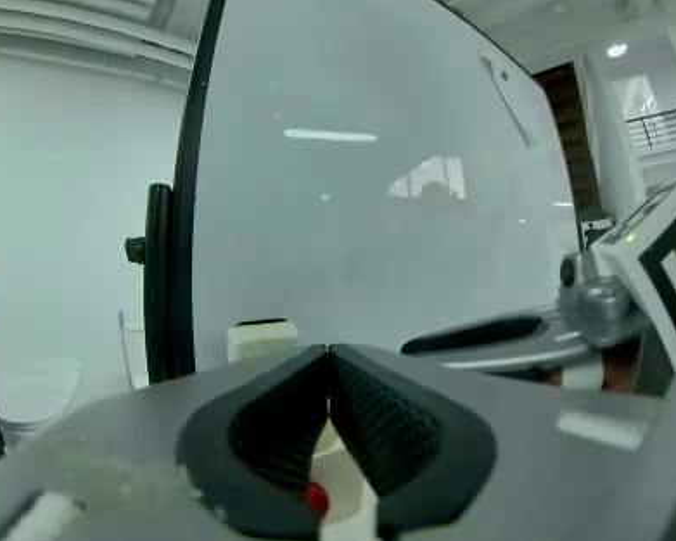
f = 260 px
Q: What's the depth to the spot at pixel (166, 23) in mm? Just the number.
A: 1117
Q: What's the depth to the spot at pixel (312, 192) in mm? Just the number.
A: 264
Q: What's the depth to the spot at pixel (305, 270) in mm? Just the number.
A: 264
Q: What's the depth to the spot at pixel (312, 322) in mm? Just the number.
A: 270
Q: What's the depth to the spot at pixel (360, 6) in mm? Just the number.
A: 288
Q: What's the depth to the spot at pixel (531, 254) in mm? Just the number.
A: 532
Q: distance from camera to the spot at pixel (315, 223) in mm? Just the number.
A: 267
